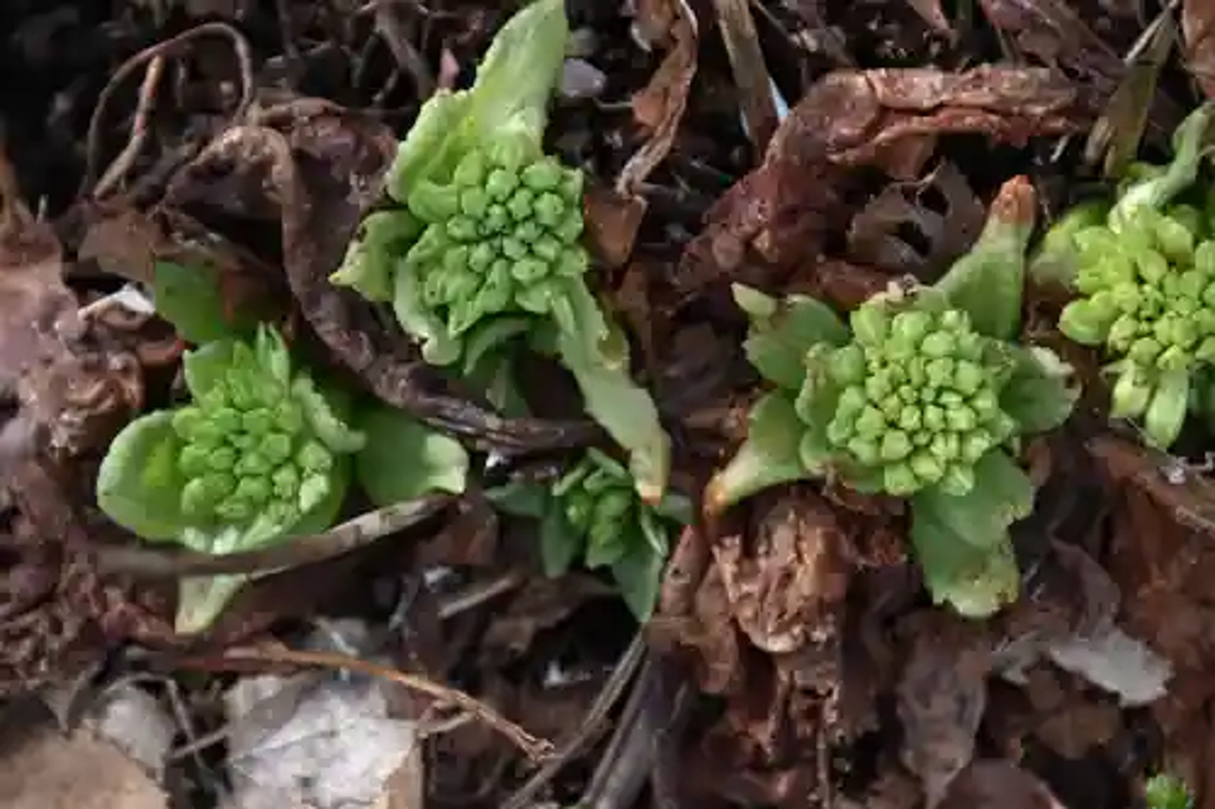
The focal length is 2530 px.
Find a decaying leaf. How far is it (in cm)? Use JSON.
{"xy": [321, 246], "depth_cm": 48.7}
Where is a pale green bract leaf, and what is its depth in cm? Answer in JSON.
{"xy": [620, 409], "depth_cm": 48.4}
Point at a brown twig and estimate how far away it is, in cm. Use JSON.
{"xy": [273, 552], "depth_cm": 48.9}
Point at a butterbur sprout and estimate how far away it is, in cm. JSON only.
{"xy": [914, 404], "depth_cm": 46.0}
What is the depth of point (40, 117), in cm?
52.9
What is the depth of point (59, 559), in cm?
49.4
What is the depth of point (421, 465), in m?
0.490
